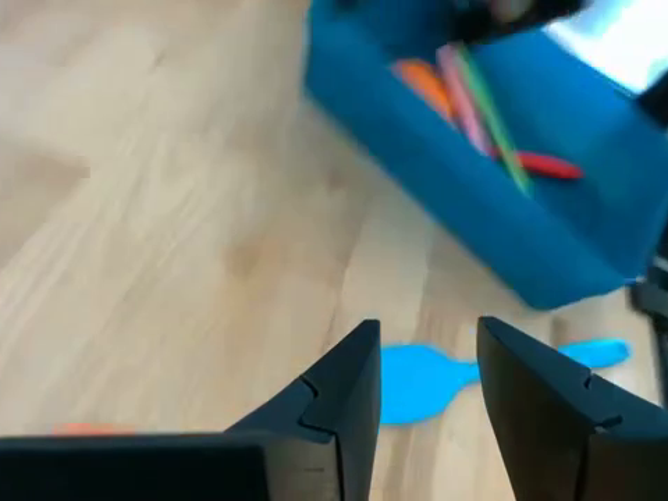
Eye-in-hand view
the blue spatula located at 415,382 distance to camera	23.4 cm
gripper-frame vertical shift to the blue spatula located at 415,382	8.6 cm down
